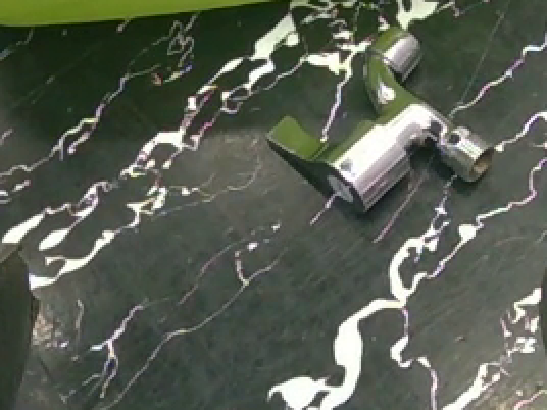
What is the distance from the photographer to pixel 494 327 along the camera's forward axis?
357 millimetres

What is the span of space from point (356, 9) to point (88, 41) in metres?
0.143

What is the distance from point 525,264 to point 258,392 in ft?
0.399

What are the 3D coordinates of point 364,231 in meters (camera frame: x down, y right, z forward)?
(0.011, 0.040, 0.388)

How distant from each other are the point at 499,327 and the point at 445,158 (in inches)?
2.94

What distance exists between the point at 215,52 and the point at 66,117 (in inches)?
3.25

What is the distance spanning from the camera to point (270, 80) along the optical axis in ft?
1.420

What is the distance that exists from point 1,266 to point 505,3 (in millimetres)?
344

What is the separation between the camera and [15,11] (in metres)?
0.451

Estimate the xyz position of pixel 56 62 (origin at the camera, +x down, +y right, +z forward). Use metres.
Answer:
(-0.076, -0.115, 0.468)

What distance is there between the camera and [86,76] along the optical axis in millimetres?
459

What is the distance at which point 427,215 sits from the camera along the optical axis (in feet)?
1.259

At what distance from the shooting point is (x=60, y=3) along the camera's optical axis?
1.440ft

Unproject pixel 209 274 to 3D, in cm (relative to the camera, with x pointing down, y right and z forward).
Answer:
(3.0, -2.8, 39.4)

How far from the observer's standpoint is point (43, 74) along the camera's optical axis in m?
0.466

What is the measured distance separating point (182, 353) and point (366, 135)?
0.121 m

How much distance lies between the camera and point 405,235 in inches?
15.02

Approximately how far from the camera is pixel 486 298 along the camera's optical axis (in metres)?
0.362
